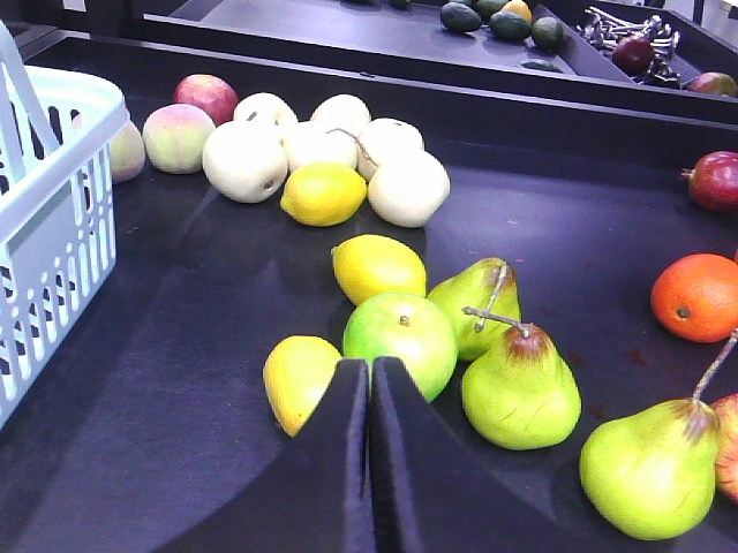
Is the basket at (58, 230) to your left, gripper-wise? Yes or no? yes
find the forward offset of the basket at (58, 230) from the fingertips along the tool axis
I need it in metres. ~0.251 m
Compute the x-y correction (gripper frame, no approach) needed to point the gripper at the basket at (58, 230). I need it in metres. 0.195 m left / 0.045 m down
